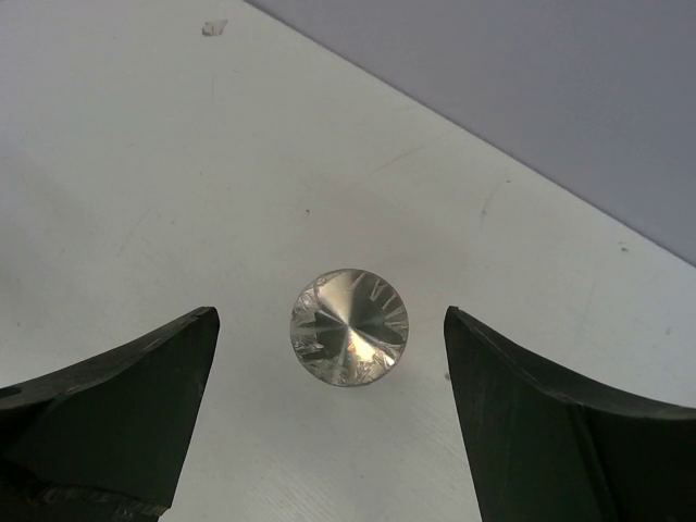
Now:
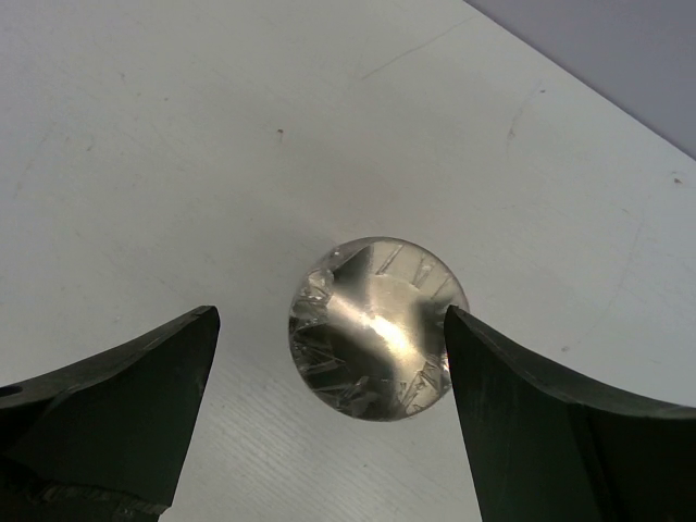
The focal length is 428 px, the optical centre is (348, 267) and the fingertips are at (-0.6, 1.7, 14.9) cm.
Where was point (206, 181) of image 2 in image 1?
[250, 245]
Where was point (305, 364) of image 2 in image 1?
[299, 347]
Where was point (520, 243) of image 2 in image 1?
[492, 296]
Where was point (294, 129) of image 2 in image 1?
[317, 210]
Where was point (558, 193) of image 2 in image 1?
[523, 257]
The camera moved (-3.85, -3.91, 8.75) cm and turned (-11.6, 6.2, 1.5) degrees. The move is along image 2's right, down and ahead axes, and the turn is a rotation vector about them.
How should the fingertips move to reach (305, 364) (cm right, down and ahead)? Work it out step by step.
In image 1: (299, 347)
Lens distortion: small
Corrected for the turn = (299, 347) rotated by (11.6, -6.2, -1.5) degrees = (253, 262)
Parallax in y = 262 - 364 = -102 px
Pixels from centre = 262 - 267 = -5 px
Depth = (focal length · move down - pixels from centre · move ahead) / parallax = (428 · (-3.91) - (-5) · 8.75) / (-102) = (-1673.48 - (-43.75)) / (-102) = -1629.73 / (-102) = 16.0 cm
Right of the camera = (x - centre x) · depth / focal length = (305 - 348) · 16.0 / 428 = -1.6 cm
Down from the camera = (y - centre y) · depth / focal length = (364 - 267) · 16.0 / 428 = 3.6 cm
From the fingertips = (right, down, depth) - fingertips = (-1.6, 3.6, 16.0) - (-0.6, 1.7, 14.9) = (-1.0, 1.9, 1.1) cm
Between the fingers? no
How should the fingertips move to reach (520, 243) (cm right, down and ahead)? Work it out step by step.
In image 1: (492, 296)
Lens distortion: small
Corrected for the turn = (492, 296) rotated by (11.6, -6.2, -1.5) degrees = (442, 206)
Parallax in x = 442 - 520 = -78 px
Pixels from centre = 442 - 348 = 94 px
Depth = (focal length · move right - pixels from centre · move ahead) / parallax = (428 · (-3.85) - 94 · 8.75) / (-78) = (-1647.8 - 822.5) / (-78) = -2470.3 / (-78) = 31.7 cm
Right of the camera = (x - centre x) · depth / focal length = (520 - 348) · 31.7 / 428 = 12.7 cm
Down from the camera = (y - centre y) · depth / focal length = (243 - 267) · 31.7 / 428 = -1.8 cm
From the fingertips = (right, down, depth) - fingertips = (12.7, -1.8, 31.7) - (-0.6, 1.7, 14.9) = (13.3, -3.5, 16.8) cm
Between the fingers? no
